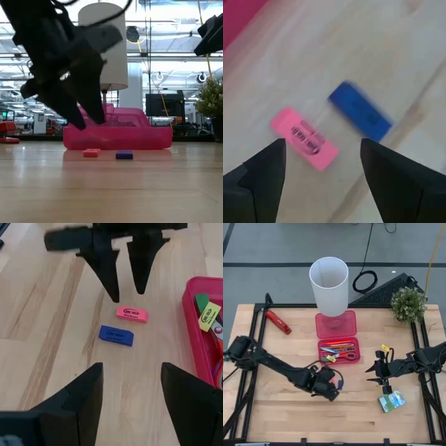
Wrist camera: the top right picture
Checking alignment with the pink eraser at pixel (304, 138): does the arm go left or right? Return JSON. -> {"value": "left"}
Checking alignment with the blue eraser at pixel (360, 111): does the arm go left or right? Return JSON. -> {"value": "right"}
